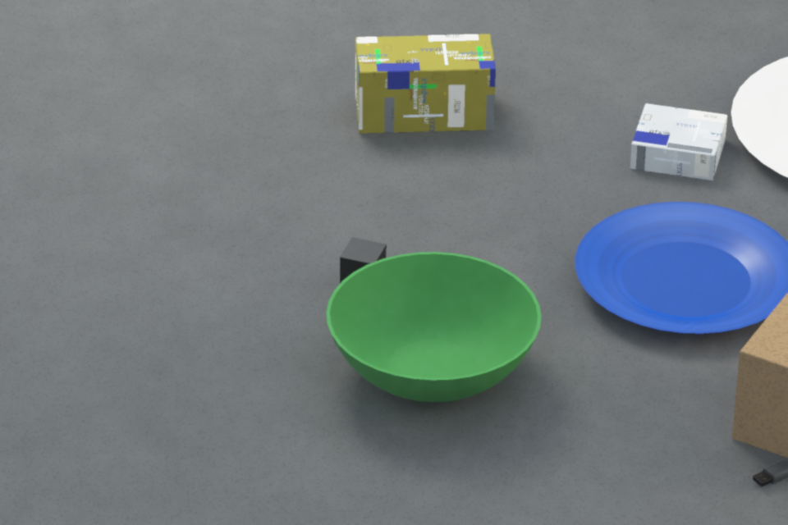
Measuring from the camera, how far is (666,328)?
9.381 ft

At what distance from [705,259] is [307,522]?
1.670 ft

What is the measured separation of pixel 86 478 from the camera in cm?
271.5

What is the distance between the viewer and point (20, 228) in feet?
9.862

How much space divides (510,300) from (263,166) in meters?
0.352

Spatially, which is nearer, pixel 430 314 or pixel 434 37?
pixel 430 314

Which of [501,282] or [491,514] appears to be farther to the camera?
[501,282]

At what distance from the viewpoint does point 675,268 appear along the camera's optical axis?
9.701ft

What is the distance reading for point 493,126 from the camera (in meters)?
3.143

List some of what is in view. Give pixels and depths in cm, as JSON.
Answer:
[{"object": "plate", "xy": [684, 267], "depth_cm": 295.9}, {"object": "bowl", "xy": [433, 324], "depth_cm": 287.7}]

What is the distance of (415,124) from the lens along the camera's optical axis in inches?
123.46

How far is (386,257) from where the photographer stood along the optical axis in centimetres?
294.2

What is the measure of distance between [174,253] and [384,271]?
0.219 m

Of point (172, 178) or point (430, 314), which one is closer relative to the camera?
point (430, 314)

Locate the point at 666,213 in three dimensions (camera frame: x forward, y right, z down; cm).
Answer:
(300.8, 25.0, -4.5)

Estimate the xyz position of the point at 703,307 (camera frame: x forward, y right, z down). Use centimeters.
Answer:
(290.9, 27.4, 4.0)

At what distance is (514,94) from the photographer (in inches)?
125.88

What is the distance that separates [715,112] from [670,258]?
257 millimetres
